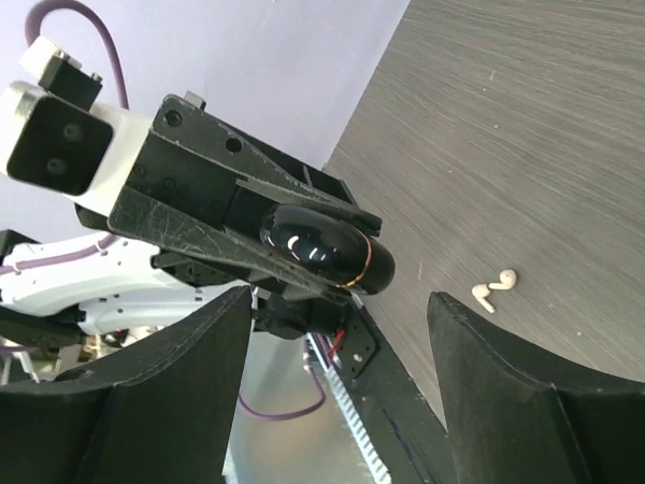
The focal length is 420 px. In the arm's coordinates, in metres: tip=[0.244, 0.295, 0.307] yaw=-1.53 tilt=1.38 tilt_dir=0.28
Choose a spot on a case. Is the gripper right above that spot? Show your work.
Case: at (323, 248)
Where the gripper would land: (638, 364)
Error right in the image: about 0.005 m, after correcting for the viewing angle (in raw pixels, the point is left of the landing spot)
Error up in the image: about 0.015 m
Image right, in the arm's axes = (cos(yaw), sin(yaw)) = (cos(-1.53), sin(-1.53)) = (0.041, -0.999)
Image up, in the arm's axes = (-sin(yaw), cos(yaw)) = (0.999, 0.041)
Move = error right * image right + error up * image up = 0.005 * (0.041, -0.999) + 0.015 * (0.999, 0.041) = (0.015, -0.004) m
New position = tip + move = (0.244, 0.295) + (0.015, -0.004) = (0.259, 0.291) m
Length of the move = sqrt(0.015^2 + (-0.004)^2) = 0.016 m
Lined up (within 0.02 m)? 0.016 < 0.02, so yes
